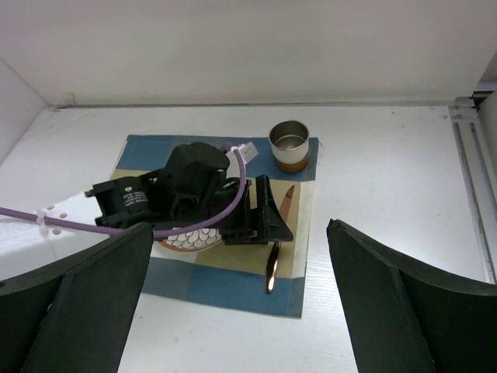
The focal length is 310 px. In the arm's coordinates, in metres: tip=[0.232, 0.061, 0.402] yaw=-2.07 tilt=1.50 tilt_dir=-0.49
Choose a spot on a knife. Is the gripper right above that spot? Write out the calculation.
Knife: at (272, 266)
Spot straight below the gripper: (294, 350)
Gap right in the image ~ -0.026 m
Gap up in the image ~ 0.131 m
Image right, in the arm's axes = (cos(yaw), sin(yaw)) = (cos(-2.07), sin(-2.07)) = (-0.479, -0.878)
Image up, in the arm's axes = (-sin(yaw), cos(yaw)) = (0.878, -0.479)
Move = gap right * image right + gap up * image up = -0.026 * (-0.479, -0.878) + 0.131 * (0.878, -0.479) = (0.127, -0.040) m
Goal = tip + move = (0.232, 0.061) + (0.127, -0.040) = (0.359, 0.021) m
Length of the move = sqrt(0.127**2 + (-0.040)**2) = 0.133 m
Lined up (within 0.02 m)? 0.133 >= 0.02, so no
